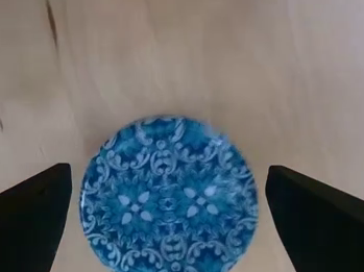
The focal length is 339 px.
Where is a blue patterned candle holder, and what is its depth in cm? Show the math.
Location: (167, 202)
Opposite edges: (79, 203), (257, 203)
Size in the image = 257 - 79 = 178 px
Real size ≈ 6.1 cm
Distance from the camera = focal length × real size / size in the image = 339 × 6.1 / 178 = 11.6 cm
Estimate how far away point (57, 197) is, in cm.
9.4
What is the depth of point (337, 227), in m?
0.074
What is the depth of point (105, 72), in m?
0.153
